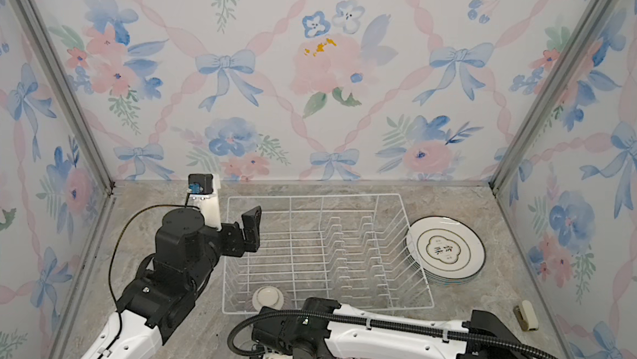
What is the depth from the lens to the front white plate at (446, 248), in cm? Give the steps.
Edges: (408, 248), (483, 248)
Real size ~ 19.4 cm
Size in pixels = 483 - 408 = 75 px
Focal length ~ 410 px
Distance = focal length * real size / size in pixels = 410 * 19.4 / 75 = 106.1 cm
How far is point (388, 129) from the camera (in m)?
1.121
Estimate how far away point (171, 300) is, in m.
0.534
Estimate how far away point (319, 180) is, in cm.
126.7
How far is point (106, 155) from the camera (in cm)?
118.8
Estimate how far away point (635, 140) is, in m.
0.789
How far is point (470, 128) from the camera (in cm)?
111.8
